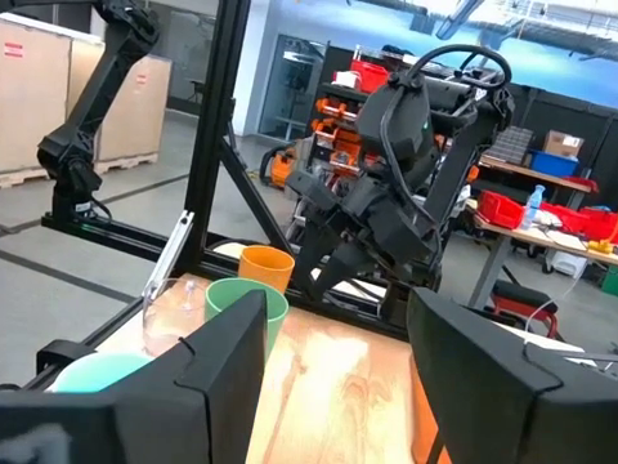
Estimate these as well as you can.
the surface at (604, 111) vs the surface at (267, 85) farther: surface at (267, 85)
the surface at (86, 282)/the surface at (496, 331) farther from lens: surface at (86, 282)
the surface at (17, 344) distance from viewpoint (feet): 5.3
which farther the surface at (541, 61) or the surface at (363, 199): surface at (541, 61)
